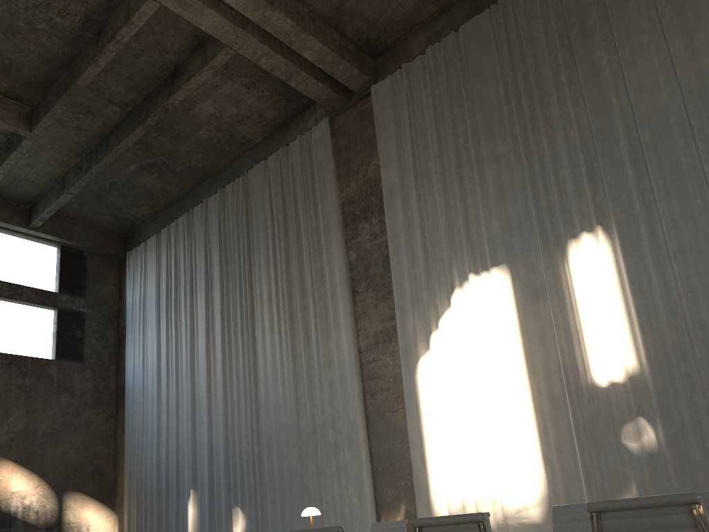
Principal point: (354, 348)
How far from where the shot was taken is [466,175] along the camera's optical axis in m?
9.47

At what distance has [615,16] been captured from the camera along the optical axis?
820 centimetres

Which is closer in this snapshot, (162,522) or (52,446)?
(162,522)

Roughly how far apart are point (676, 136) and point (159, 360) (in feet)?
38.0

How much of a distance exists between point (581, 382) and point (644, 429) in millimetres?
934

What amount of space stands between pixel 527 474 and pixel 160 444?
9.07 meters

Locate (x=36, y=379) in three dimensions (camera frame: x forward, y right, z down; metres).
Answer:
(14.63, -7.65, 0.76)

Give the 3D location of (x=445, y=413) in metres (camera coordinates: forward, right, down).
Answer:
(9.06, 1.36, 0.97)

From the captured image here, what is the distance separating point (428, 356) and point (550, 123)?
379cm

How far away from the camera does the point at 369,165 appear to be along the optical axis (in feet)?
36.6

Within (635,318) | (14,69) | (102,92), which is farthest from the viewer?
(102,92)

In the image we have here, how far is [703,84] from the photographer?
7361mm

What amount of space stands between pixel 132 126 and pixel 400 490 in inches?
344

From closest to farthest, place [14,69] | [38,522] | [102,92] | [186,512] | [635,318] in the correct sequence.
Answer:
[635,318], [14,69], [102,92], [186,512], [38,522]

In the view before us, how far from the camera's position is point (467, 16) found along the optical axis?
33.3ft

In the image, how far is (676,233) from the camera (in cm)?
726

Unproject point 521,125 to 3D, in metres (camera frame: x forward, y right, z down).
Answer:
(8.91, 2.45, -3.27)

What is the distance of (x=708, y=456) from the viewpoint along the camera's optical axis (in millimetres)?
6713

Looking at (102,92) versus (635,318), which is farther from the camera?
(102,92)

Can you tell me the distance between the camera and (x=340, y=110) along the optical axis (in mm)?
11742

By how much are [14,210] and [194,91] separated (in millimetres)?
6302

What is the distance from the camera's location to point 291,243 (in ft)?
39.6

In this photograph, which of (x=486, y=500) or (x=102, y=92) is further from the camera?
(x=102, y=92)
